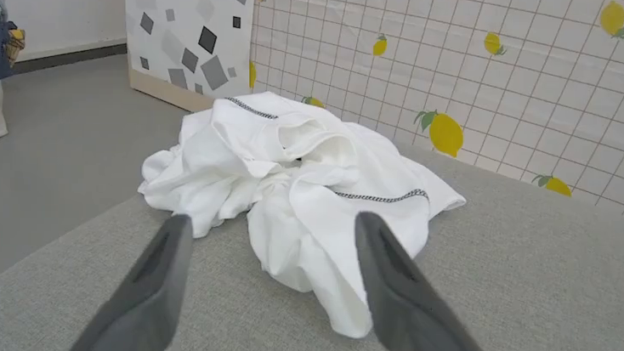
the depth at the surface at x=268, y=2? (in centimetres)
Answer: ~112.3 centimetres
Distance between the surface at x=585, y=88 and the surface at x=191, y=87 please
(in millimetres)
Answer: ~1058 millimetres
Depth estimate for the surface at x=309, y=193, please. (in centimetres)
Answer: ~29.4 centimetres
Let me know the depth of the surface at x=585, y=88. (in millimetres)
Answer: ~869 millimetres
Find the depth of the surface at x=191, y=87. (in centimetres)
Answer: ~137.4 centimetres
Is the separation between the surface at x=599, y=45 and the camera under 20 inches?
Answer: no
